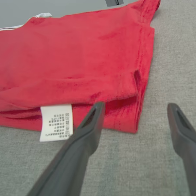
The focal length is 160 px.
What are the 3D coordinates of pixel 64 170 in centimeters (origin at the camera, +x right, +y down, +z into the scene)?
(-1.3, 2.8, 6.6)

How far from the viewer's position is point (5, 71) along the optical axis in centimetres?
25.4

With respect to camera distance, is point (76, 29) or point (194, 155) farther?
point (76, 29)

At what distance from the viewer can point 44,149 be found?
158mm

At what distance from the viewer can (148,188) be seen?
0.106m

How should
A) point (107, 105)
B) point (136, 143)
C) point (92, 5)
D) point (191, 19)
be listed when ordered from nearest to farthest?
1. point (136, 143)
2. point (107, 105)
3. point (191, 19)
4. point (92, 5)

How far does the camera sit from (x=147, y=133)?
0.127 m

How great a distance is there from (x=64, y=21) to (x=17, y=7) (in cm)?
49.2

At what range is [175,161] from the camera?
108 mm

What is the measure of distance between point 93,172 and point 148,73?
10.5 cm

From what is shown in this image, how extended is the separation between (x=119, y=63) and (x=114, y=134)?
0.084 m

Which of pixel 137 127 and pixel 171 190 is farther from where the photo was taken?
pixel 137 127

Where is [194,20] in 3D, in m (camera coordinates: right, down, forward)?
(0.127, -0.106, 0.191)

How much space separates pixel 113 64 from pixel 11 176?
0.143 metres

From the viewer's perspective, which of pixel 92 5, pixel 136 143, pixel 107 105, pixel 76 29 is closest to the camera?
pixel 136 143

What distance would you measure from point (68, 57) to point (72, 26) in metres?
0.097

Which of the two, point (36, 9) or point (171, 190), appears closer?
point (171, 190)

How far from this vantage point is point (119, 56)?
0.186m

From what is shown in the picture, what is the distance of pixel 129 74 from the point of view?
138 millimetres

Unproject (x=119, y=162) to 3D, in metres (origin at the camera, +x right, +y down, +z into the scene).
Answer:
(0.017, 0.050, 0.124)

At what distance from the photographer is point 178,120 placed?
8.2 centimetres

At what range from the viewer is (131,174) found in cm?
11.6

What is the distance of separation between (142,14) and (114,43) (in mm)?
65
